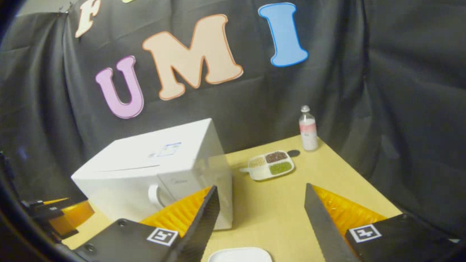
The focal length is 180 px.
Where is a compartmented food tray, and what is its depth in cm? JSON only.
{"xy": [271, 164], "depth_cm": 61.1}
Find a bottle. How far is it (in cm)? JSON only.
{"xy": [308, 127], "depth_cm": 61.4}
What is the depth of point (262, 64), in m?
0.686
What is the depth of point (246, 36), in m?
0.637
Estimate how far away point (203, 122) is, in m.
0.512
